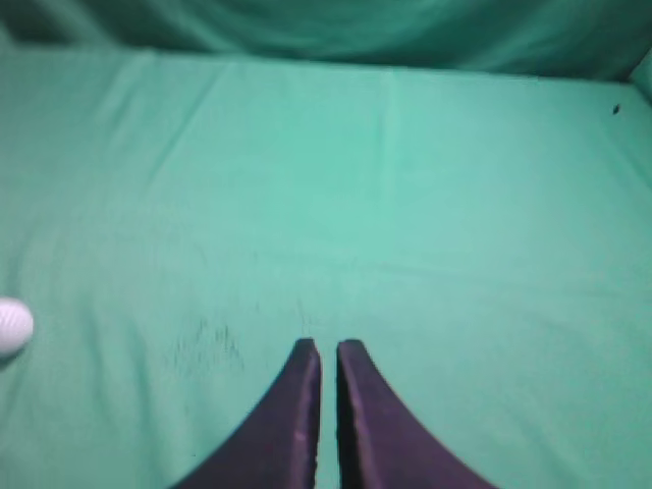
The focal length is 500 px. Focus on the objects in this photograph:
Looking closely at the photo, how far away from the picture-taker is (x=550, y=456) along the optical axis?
1.028ft

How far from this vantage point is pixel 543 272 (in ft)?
1.36

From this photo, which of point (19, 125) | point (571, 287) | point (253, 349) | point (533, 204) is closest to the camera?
point (253, 349)

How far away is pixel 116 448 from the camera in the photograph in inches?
12.64

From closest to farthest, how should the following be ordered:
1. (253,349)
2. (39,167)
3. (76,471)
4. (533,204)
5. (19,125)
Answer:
(76,471), (253,349), (533,204), (39,167), (19,125)

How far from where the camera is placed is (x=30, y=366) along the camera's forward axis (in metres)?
0.36

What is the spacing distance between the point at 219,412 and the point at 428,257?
20.7cm

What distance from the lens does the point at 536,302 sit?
0.39 meters

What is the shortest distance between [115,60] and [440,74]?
1.459ft

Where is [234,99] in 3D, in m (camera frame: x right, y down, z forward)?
(-0.115, -0.157, 0.618)

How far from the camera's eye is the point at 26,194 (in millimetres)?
502

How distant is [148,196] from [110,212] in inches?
1.47

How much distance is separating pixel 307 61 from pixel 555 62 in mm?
323

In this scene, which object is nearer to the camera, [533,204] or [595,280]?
[595,280]

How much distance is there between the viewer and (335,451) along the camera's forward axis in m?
0.31

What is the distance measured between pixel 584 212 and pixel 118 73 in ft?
1.93

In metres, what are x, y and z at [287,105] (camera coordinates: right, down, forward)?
(-0.049, -0.146, 0.604)

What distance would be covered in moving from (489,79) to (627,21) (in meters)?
0.16

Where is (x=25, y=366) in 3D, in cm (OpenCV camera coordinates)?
(-21.8, 10.1, 36.4)

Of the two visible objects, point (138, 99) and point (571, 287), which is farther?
point (138, 99)

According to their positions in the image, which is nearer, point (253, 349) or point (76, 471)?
point (76, 471)

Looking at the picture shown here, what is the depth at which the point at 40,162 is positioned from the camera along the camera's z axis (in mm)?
540

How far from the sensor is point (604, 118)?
22.14 inches
